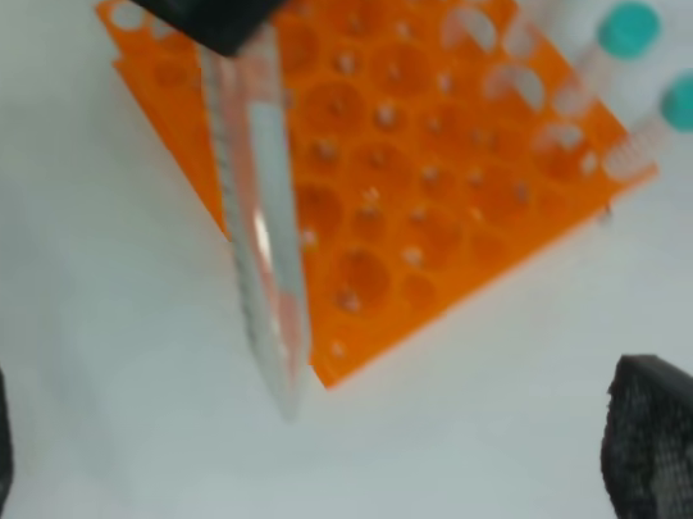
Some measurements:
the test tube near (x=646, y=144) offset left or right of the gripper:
Right by 14.9 centimeters
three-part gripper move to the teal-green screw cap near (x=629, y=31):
Right by 12.6 centimeters, up by 2.7 centimeters and forward by 19.6 centimeters
